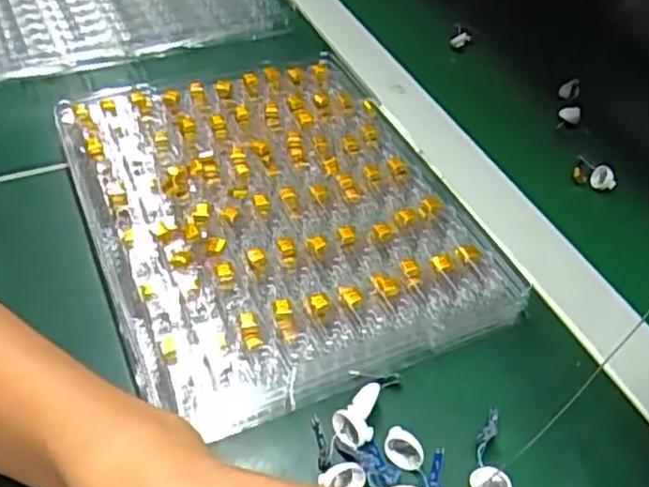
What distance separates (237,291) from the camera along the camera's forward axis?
13.93 inches

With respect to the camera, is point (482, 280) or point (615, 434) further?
point (482, 280)

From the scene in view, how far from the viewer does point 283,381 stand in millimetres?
324

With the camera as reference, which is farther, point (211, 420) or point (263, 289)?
point (263, 289)

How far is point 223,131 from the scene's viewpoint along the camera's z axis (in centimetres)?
44.7

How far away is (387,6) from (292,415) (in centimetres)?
71.1

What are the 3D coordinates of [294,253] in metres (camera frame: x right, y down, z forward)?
(-0.016, 0.006, 0.373)

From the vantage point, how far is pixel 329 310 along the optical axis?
34.6cm

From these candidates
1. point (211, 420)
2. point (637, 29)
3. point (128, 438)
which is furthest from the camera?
point (637, 29)

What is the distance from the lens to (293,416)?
0.321 metres

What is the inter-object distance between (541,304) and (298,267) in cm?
12.9

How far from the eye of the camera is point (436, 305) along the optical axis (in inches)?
13.90

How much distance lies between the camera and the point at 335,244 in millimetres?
379

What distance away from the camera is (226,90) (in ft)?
1.567

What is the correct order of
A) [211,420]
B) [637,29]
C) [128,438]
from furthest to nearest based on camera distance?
[637,29]
[211,420]
[128,438]

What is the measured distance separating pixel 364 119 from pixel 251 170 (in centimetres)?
8.6

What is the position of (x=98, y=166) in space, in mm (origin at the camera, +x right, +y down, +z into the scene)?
(-134, -46, 427)

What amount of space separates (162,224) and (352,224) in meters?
0.103

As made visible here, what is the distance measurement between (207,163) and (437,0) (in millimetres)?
613

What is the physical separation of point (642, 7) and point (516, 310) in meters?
0.409

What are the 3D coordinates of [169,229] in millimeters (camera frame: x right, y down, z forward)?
(-83, -8, 383)

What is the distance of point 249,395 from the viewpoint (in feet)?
1.058

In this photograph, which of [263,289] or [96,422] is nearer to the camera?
[96,422]
